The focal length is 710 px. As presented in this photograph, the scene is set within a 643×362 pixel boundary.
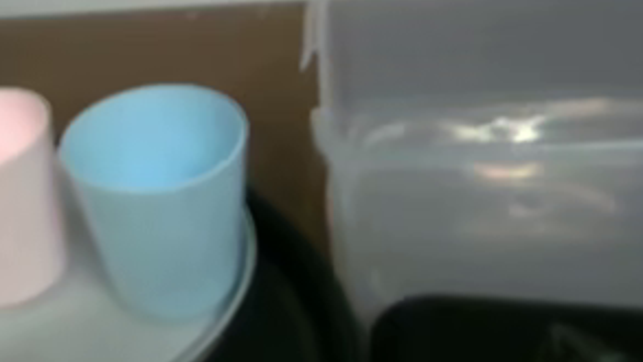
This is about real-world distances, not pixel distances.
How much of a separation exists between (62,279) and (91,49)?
27.9 cm

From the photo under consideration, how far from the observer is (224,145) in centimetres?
30.3

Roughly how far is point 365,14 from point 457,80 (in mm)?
74

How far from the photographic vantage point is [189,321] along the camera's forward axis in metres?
0.322

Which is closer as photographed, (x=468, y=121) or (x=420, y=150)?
(x=420, y=150)

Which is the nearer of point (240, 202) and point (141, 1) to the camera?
point (240, 202)

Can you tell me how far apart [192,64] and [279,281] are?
24.7 centimetres

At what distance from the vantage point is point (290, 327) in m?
0.323

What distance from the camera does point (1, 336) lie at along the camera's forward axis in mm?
315

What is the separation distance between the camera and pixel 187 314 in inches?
12.69

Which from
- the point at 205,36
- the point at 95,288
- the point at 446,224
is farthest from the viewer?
the point at 205,36

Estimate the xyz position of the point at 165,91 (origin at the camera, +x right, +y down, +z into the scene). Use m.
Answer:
(-0.070, -0.040, 0.313)

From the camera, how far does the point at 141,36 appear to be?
0.580m

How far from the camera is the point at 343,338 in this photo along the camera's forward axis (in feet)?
0.991

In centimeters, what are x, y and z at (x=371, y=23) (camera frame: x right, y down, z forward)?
(2.7, -8.8, 40.3)

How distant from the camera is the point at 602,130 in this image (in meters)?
0.435

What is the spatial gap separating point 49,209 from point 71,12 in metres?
0.374

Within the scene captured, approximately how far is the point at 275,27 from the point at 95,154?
30.4 cm

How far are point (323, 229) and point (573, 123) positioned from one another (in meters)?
0.168

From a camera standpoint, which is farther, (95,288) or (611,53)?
(611,53)

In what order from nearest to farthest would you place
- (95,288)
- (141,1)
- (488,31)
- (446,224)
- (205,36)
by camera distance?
(446,224)
(95,288)
(488,31)
(205,36)
(141,1)

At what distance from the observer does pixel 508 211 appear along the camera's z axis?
0.884ft

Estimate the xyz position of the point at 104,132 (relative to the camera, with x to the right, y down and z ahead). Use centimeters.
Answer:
(-9.6, -2.1, 30.5)
